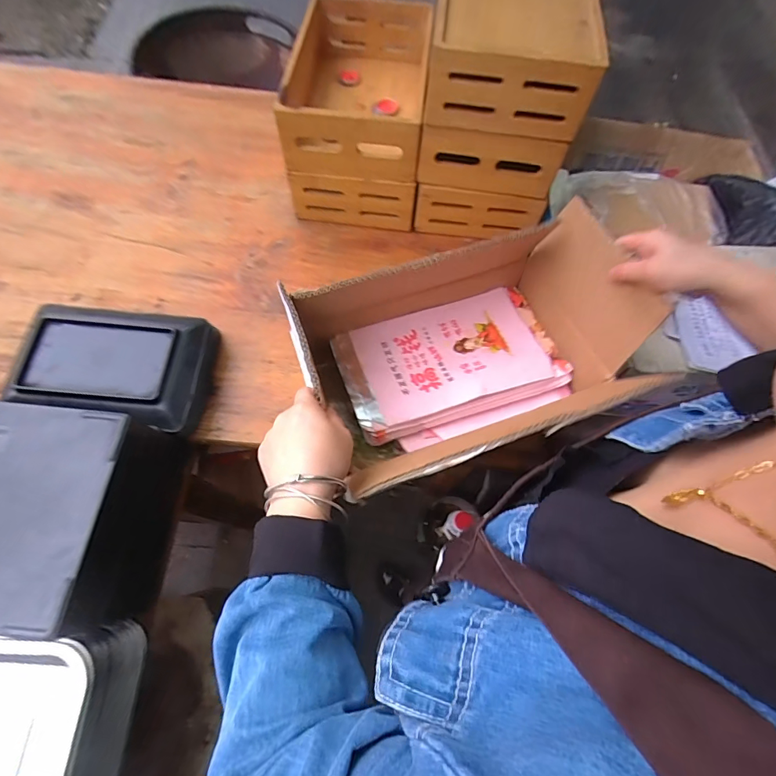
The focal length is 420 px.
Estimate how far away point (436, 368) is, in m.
0.55
